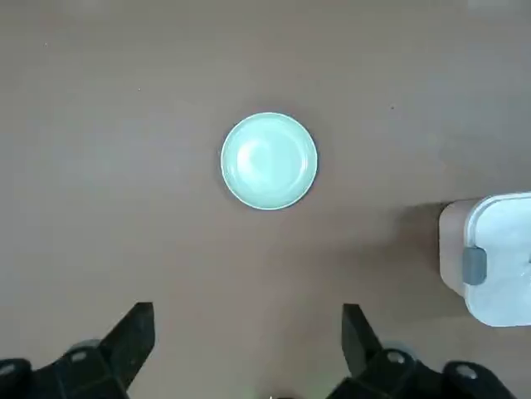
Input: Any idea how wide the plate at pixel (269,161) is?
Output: 20.3 cm
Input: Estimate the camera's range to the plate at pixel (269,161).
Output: 67.7 cm
